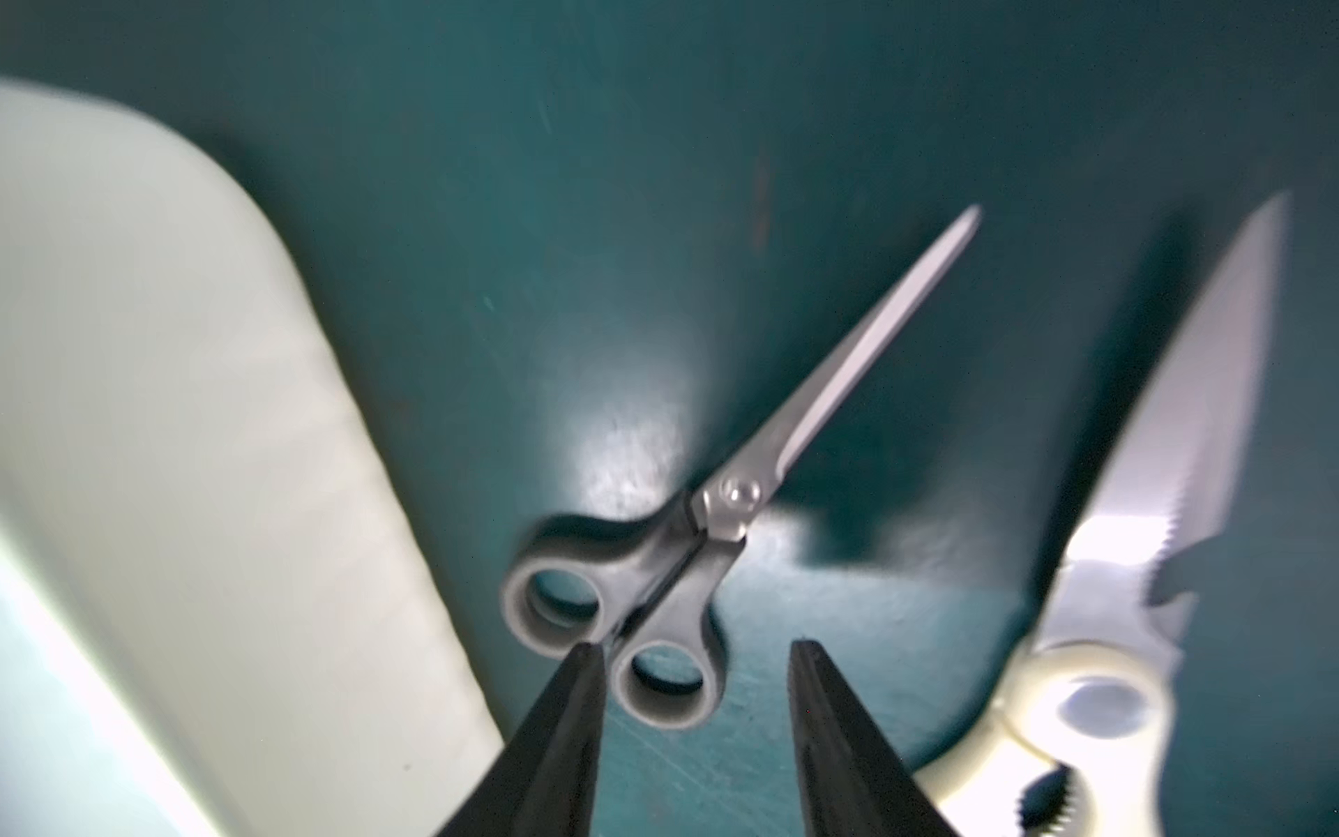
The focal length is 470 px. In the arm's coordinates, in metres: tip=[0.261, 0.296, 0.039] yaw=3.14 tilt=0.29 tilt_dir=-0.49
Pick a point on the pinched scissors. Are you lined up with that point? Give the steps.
Pinched scissors: at (653, 573)
Where the gripper would land: (717, 598)
Offset right in the image ≈ -0.016 m
Offset up in the image ≈ 0.004 m
Image right, in the arm's axes = (cos(yaw), sin(yaw)) = (cos(3.14), sin(3.14)) = (-1.000, 0.002)
Image up, in the arm's axes = (-sin(yaw), cos(yaw)) = (-0.002, -1.000)
Move = offset right × image right + offset up × image up = -0.016 × (-1.000, 0.002) + 0.004 × (-0.002, -1.000) = (0.016, -0.004) m
Goal = tip + move = (0.261, 0.296) + (0.016, -0.004) = (0.277, 0.292) m
Distance to move = √(0.016² + (-0.004)²) = 0.016 m
Lined up (within 0.02 m)? 0.016 < 0.02, so yes
